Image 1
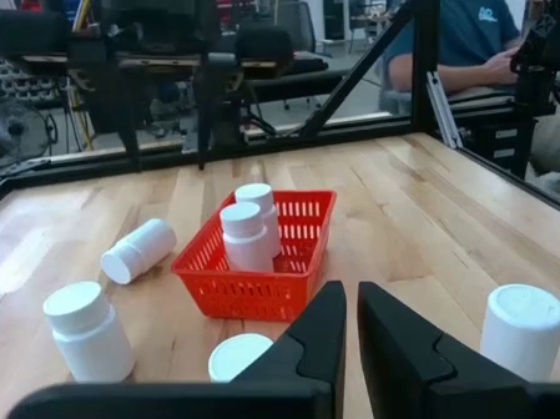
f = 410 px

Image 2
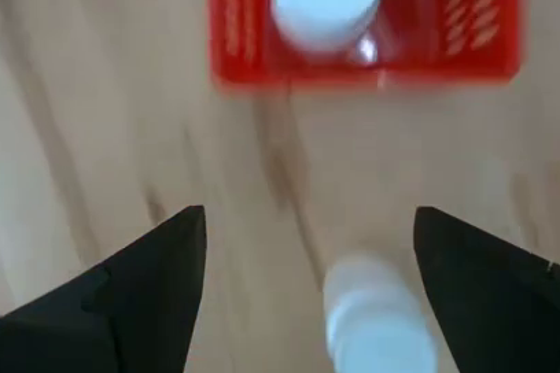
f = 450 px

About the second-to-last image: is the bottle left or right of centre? left
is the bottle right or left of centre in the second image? right
